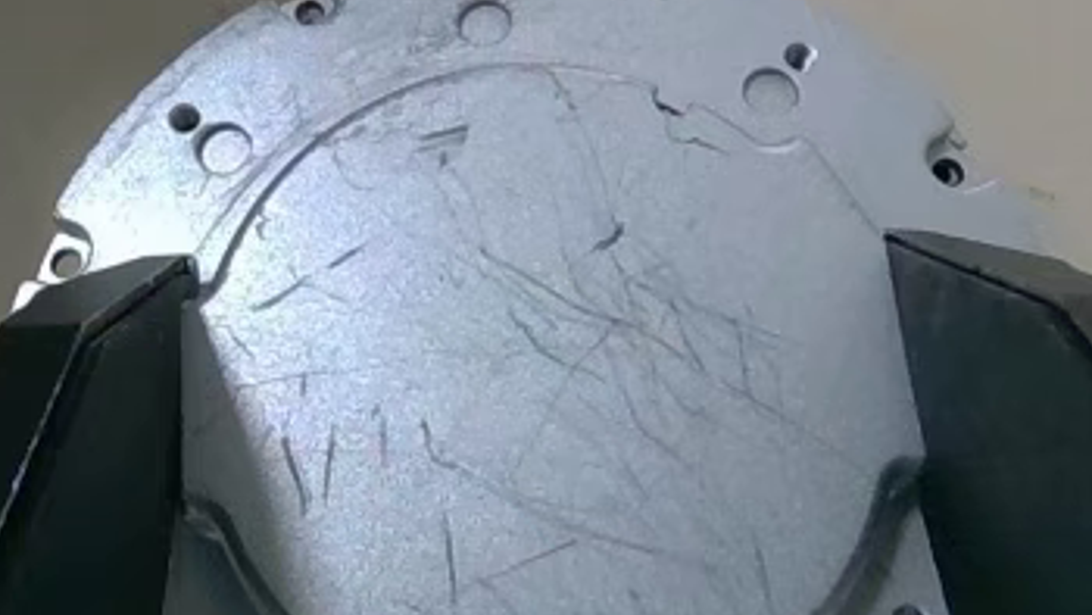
(1) How about the round grey metal disc located at (x=547, y=401), does it exceed 37 millimetres across? (yes/no)
Solution: yes
